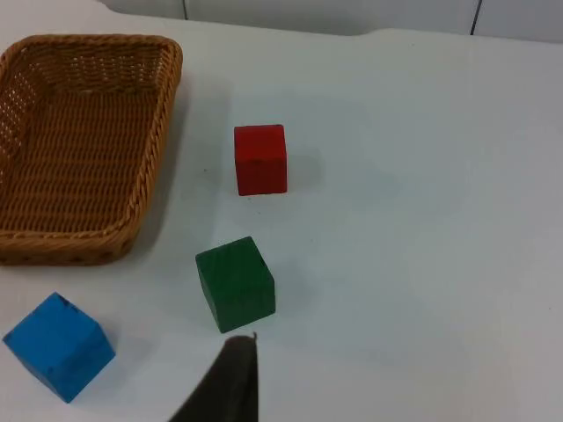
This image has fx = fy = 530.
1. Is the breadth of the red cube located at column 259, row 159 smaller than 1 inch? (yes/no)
No.
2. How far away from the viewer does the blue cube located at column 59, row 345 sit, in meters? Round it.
0.38 meters.
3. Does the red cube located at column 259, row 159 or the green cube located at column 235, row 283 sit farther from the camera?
The red cube.
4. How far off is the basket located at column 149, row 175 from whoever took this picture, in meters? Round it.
0.46 meters.
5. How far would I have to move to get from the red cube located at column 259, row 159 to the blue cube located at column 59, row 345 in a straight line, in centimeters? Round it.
23 centimeters.
